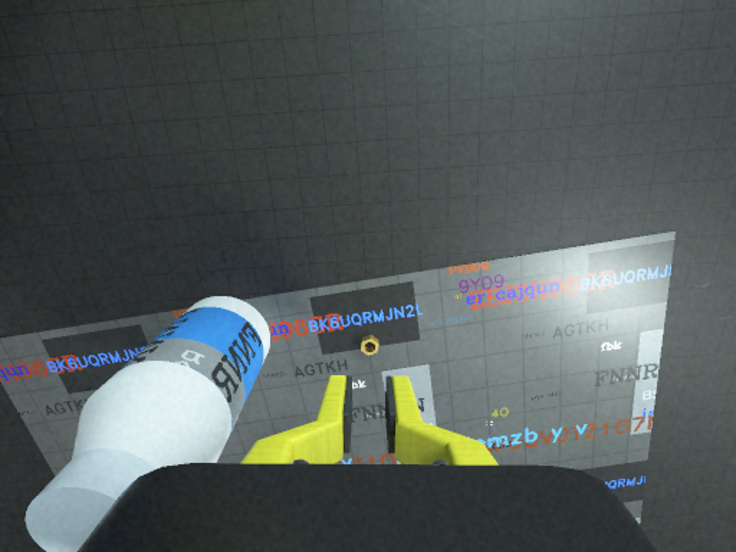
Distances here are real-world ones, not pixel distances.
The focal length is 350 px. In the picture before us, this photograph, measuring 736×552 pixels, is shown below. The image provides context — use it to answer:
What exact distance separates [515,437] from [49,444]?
295mm

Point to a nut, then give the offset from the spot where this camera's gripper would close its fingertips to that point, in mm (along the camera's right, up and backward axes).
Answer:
(370, 350), offset (1, 7, -54)

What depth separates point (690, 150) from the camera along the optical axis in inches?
6.90

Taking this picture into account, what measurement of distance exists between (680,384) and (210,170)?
301 mm

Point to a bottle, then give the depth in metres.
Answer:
(154,416), 0.114 metres

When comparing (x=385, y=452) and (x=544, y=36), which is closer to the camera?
(x=544, y=36)

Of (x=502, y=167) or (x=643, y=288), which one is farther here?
(x=643, y=288)

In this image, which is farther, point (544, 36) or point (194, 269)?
point (194, 269)

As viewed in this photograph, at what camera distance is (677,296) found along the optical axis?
0.658 feet

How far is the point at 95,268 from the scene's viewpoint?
0.186m

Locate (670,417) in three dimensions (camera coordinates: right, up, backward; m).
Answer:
(0.196, -0.091, -0.228)

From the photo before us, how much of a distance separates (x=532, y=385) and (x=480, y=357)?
0.040m

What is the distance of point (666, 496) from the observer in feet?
0.819

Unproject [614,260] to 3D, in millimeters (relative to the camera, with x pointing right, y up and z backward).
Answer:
(134, 8, -192)

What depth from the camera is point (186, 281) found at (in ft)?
0.623

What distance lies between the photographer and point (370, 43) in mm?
157

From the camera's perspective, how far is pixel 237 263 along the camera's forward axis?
0.188m

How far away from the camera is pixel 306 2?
152 millimetres

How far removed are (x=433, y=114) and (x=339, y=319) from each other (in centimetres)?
11.6
